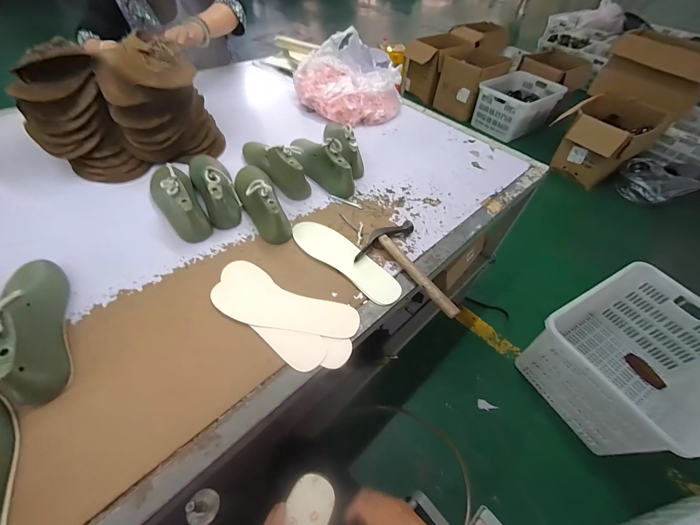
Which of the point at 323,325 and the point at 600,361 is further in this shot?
the point at 600,361

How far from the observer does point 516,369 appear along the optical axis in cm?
119.8

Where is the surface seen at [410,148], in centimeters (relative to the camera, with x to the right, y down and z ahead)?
(18.1, -34.1, 89.1)

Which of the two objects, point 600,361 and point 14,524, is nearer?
point 14,524

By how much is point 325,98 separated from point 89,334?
0.851 m

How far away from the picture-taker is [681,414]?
3.879 feet

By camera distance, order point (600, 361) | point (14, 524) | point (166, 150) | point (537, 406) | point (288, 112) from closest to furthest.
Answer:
point (14, 524)
point (166, 150)
point (288, 112)
point (537, 406)
point (600, 361)

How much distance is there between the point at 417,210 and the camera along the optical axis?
708mm

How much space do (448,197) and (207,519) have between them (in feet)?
2.446

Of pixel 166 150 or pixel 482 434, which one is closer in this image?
pixel 166 150

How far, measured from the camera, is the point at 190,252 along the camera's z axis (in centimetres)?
58.1

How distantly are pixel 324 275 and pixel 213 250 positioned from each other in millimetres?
230

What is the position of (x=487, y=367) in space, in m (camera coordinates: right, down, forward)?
(0.549, 0.418, 1.186)

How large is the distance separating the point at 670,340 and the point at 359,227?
1371 mm

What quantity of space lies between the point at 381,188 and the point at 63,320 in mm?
665

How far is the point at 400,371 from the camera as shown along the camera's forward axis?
116.9cm

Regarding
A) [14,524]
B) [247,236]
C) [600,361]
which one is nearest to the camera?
[14,524]

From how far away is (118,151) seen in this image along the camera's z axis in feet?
2.319

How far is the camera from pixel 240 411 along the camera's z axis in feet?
1.342

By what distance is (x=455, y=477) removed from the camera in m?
0.954

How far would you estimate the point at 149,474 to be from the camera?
360 mm

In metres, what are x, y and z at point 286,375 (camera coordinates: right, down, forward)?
(-0.094, 0.168, 0.440)

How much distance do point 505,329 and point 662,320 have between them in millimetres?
555
